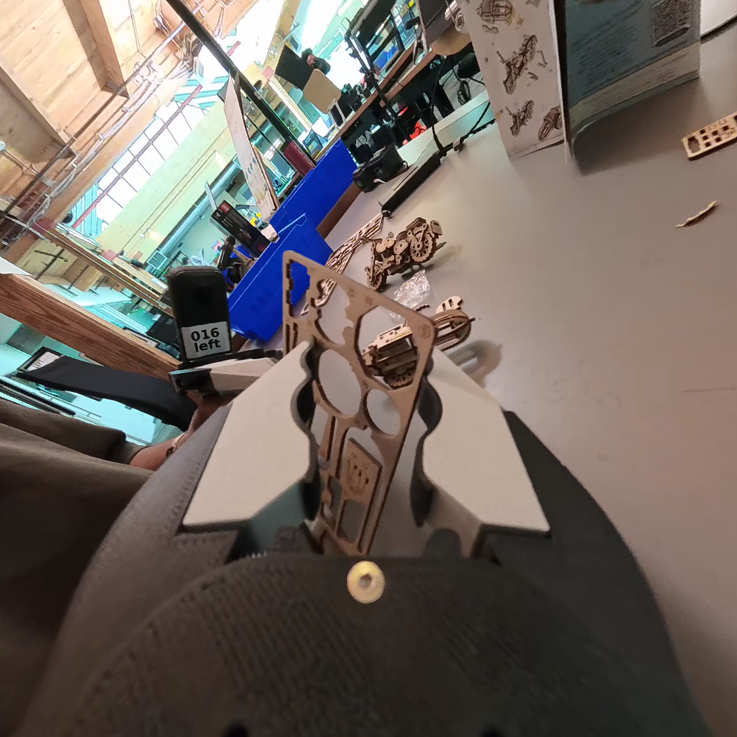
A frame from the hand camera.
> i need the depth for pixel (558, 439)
6.7 inches or so.
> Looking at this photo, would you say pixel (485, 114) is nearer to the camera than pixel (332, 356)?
No.
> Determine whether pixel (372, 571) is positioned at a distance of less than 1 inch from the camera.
No.
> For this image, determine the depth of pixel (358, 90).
Maybe 88.6 inches.
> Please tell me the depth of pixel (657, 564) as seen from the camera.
Roughly 4.7 inches from the viewpoint.
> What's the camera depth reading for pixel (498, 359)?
Close to 8.9 inches.
